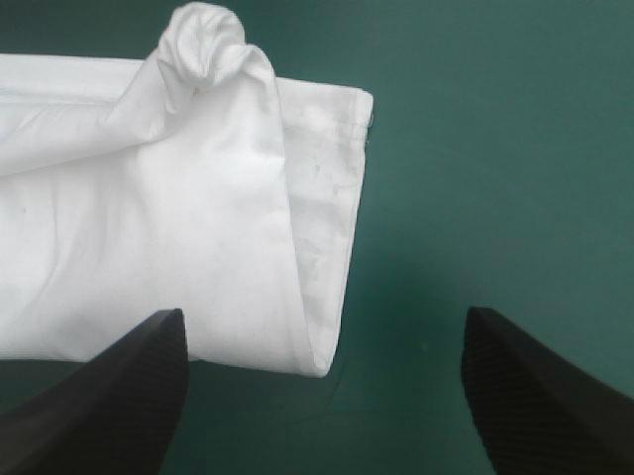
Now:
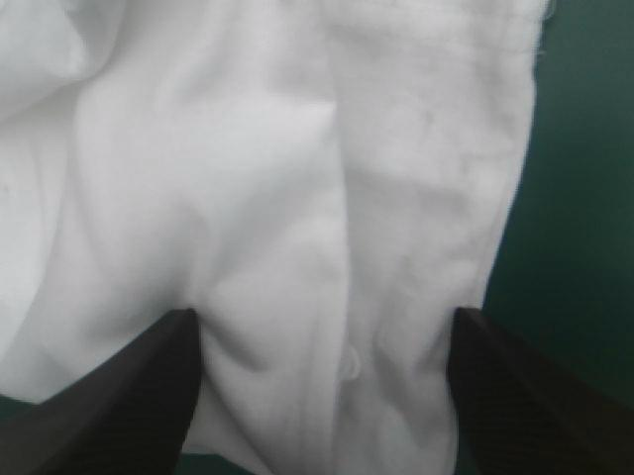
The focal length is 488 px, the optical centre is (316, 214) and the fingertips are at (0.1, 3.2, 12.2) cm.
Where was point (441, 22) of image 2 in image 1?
[324, 124]
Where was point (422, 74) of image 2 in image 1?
[314, 148]
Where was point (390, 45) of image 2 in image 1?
[299, 133]
